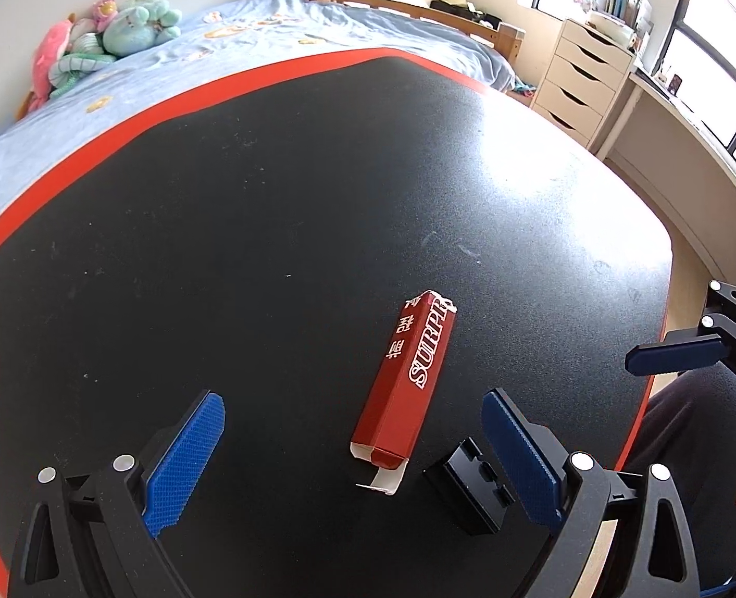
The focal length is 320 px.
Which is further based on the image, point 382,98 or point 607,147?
point 607,147

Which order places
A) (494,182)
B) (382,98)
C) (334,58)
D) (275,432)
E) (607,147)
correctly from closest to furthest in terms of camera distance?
(275,432) → (494,182) → (382,98) → (334,58) → (607,147)

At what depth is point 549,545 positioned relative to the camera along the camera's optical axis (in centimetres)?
4.2

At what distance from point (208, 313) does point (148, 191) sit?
0.125 meters

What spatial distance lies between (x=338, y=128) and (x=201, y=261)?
0.530ft

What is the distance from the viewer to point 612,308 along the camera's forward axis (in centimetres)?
18.1

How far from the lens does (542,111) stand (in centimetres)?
116.6

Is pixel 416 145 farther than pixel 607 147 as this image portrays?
No

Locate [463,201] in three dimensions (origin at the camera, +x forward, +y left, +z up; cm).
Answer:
(21.0, -6.7, 6.8)

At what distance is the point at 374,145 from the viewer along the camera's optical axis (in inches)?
9.19

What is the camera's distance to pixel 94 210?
174 mm

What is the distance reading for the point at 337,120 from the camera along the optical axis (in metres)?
0.250

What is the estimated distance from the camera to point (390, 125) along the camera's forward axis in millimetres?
253

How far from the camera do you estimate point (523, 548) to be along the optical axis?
4.08 inches

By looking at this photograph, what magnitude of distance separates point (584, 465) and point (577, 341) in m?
0.125

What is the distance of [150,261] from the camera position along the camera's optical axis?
15.7 centimetres

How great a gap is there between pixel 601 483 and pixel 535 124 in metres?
0.395

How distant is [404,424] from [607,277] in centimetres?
19.8

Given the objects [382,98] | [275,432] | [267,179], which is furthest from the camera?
[382,98]

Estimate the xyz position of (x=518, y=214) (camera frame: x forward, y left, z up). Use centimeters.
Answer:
(21.2, -11.1, 6.2)

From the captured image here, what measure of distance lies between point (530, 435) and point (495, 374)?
73 mm

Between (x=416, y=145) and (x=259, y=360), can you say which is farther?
(x=416, y=145)

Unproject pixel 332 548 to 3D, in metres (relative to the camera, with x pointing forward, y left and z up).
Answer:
(0.101, 0.013, -0.101)
